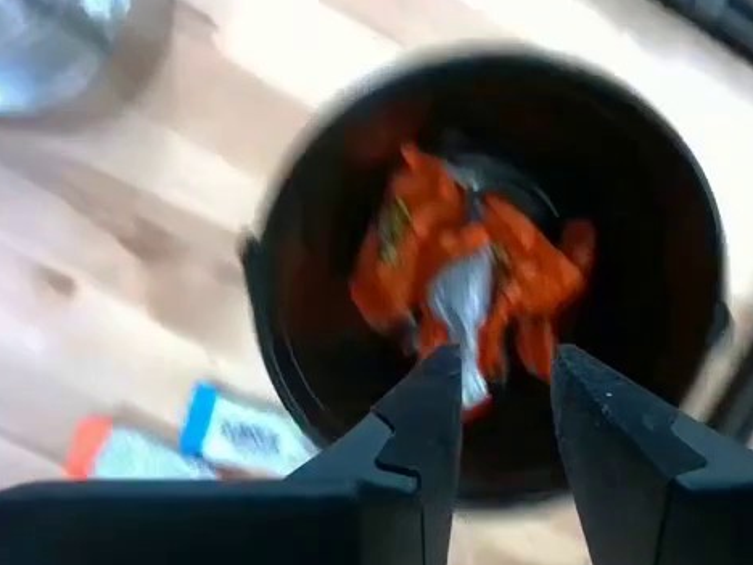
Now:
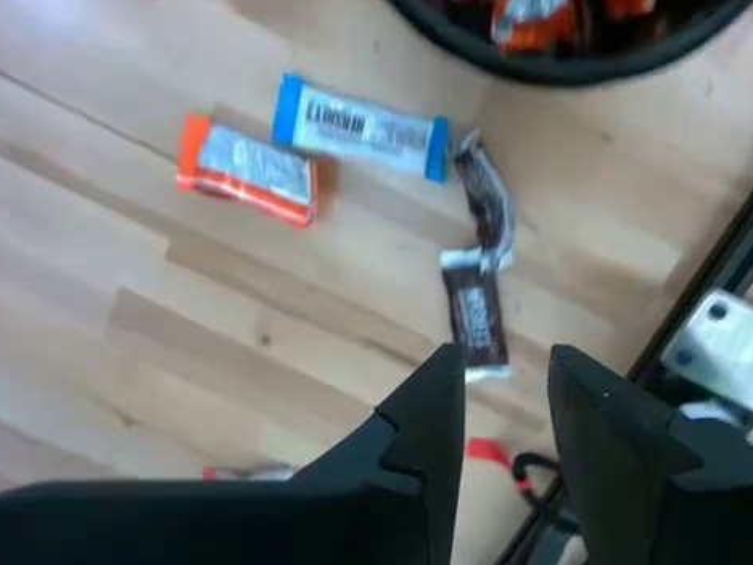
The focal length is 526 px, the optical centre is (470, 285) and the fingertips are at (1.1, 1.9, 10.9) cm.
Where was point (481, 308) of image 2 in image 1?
out of view
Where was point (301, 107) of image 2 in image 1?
[214, 415]
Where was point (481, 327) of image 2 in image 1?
out of view
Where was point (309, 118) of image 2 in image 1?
[222, 428]
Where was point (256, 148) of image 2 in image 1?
[158, 455]
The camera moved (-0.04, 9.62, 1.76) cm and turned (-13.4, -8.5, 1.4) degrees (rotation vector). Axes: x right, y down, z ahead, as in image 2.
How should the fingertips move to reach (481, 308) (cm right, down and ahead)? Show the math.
Same point in image 1: out of view, so can't triangulate
Depth by eye ~ 29.8 cm
Right of the camera = (x - centre x) * depth / focal length = (481 - 470) * 29.8 / 526 = 0.6 cm
Down from the camera = (y - centre y) * depth / focal length = (308 - 285) * 29.8 / 526 = 1.3 cm
Offset = (right, down, depth) - fingertips = (0.6, 1.3, 29.8) - (1.1, 1.9, 10.9) = (-0.5, -0.6, 18.9) cm
Would the fingertips close on that exact spot? no
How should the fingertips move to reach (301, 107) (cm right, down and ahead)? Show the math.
Same point in image 1: (214, 415)
Lens distortion: small
Corrected for the turn = (214, 415) rotated by (13.4, 8.5, -1.4) degrees = (312, 290)
Disparity in y = 290 - 107 = 183 px
Pixels from centre = 290 - 285 = 5 px
Depth = (focal length * move down - pixels from centre * move ahead) / disparity = (526 * 9.62 - 5 * 1.76) / 183 = (5060.12 - 8.8) / 183 = 5051.32 / 183 = 27.6 cm
Right of the camera = (x - centre x) * depth / focal length = (301 - 470) * 27.6 / 526 = -8.9 cm
Down from the camera = (y - centre y) * depth / focal length = (107 - 285) * 27.6 / 526 = -9.3 cm
Offset = (right, down, depth) - fingertips = (-8.9, -9.3, 27.6) - (1.1, 1.9, 10.9) = (-10.0, -11.2, 16.7) cm
Would the fingertips close on that exact spot? no
